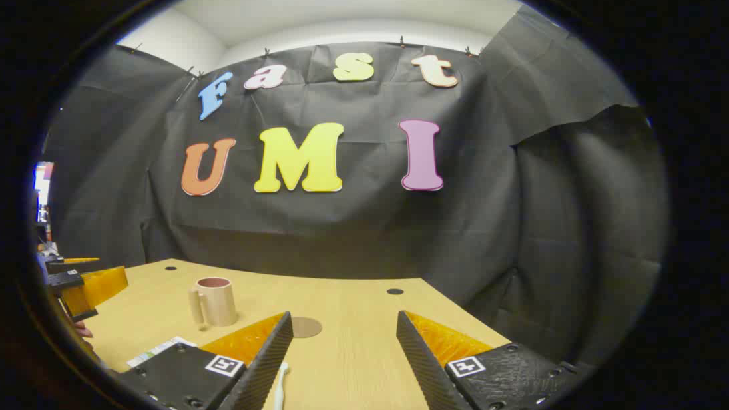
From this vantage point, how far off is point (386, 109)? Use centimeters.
Roughly 80.1 cm

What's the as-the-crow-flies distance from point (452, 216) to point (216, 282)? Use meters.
Roughly 0.749 m

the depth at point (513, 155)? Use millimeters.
Roughly 697 mm

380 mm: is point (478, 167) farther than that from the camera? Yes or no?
Yes

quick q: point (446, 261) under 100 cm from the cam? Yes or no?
Yes

